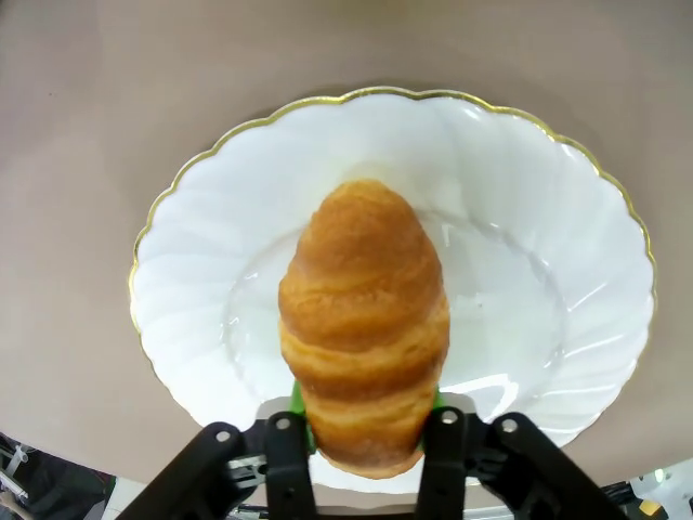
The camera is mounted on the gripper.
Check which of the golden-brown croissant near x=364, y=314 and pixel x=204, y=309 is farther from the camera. Pixel x=204, y=309, I'd say.
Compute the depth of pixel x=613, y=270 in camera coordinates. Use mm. The depth is 112 mm.
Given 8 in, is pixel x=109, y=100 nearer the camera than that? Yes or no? yes
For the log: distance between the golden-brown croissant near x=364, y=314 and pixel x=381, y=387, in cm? I get 2.1 cm.
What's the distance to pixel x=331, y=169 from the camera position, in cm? I'd say 10.6 cm.
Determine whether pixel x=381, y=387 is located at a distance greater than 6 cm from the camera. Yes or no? yes
